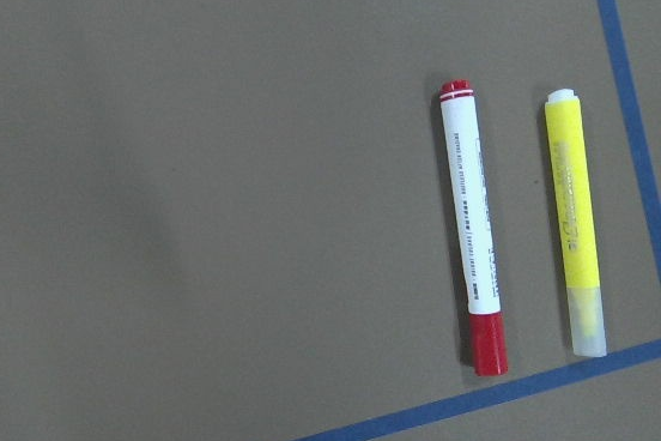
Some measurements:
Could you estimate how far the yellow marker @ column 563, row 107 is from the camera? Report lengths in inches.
Somewhere near 10.6 in.
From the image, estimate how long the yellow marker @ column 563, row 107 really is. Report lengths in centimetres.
Looks like 13.2 cm.
